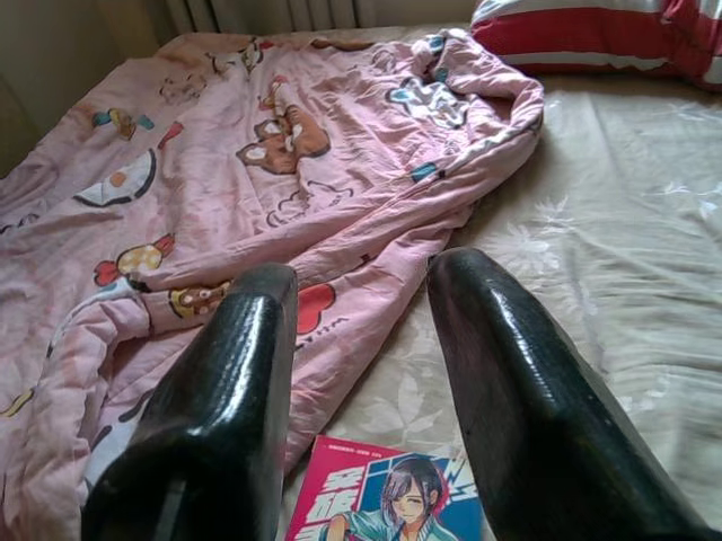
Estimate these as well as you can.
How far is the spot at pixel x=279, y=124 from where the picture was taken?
76.3 centimetres

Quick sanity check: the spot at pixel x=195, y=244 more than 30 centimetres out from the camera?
yep

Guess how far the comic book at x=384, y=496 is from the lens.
31.9 centimetres

